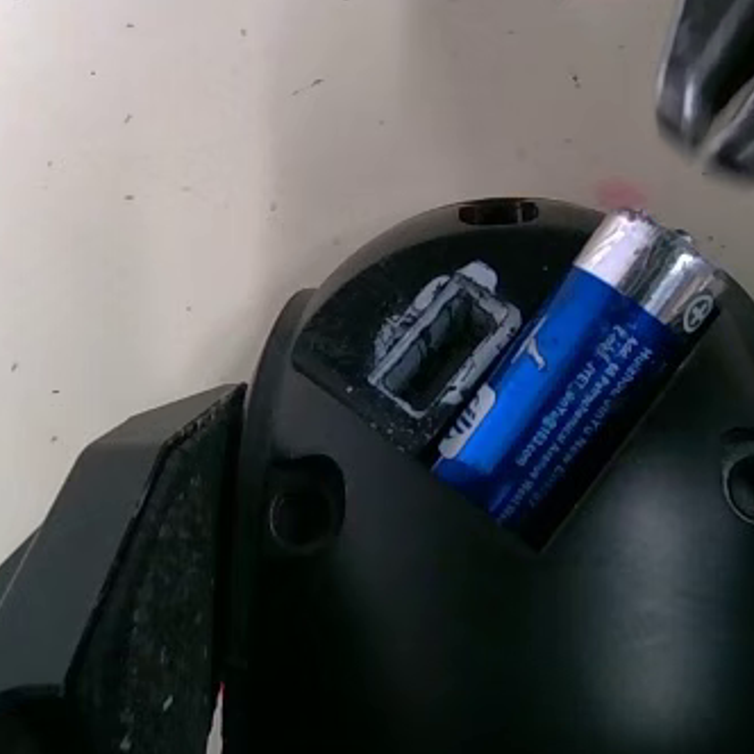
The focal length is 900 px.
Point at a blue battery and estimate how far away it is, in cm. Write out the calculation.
Pixel: (577, 387)
Edge pixels: (483, 505), (682, 234)
Span in pixels = √((682 − 483)² + (505 − 234)²) = 336 px
Actual span ≈ 3.1 cm
Distance from the camera = focal length × actual span ÷ span in pixels = 900 × 3.1 ÷ 336 = 8.3 cm
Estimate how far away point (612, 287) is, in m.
0.083
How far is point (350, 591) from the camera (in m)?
0.076
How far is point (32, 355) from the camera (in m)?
0.112
